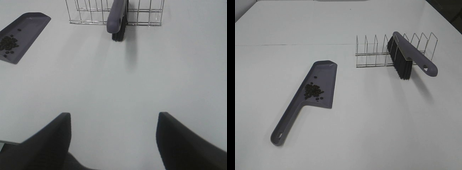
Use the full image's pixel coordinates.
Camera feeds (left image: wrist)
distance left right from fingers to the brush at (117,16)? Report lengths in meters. right by 0.015 meters
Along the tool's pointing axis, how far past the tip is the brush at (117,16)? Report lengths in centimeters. 29.4 centimeters
